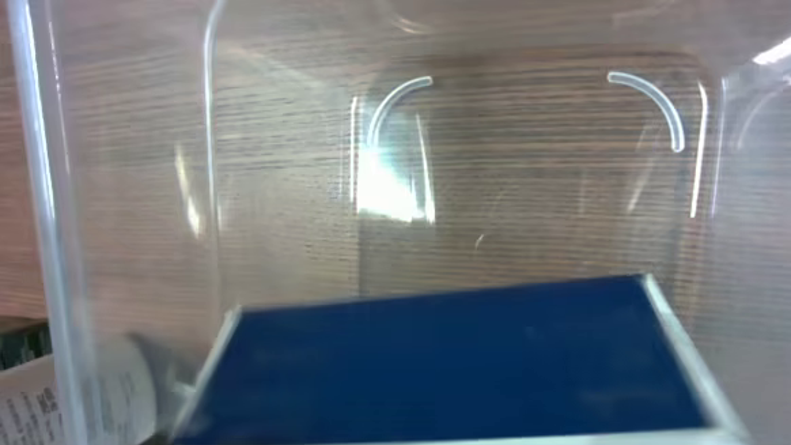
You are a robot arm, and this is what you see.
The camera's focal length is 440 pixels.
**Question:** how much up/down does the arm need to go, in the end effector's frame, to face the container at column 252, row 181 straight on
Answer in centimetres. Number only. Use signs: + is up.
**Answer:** 2.1

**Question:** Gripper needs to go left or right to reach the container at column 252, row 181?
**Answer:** left

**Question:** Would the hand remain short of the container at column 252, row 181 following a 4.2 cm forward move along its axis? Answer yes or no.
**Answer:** Yes.

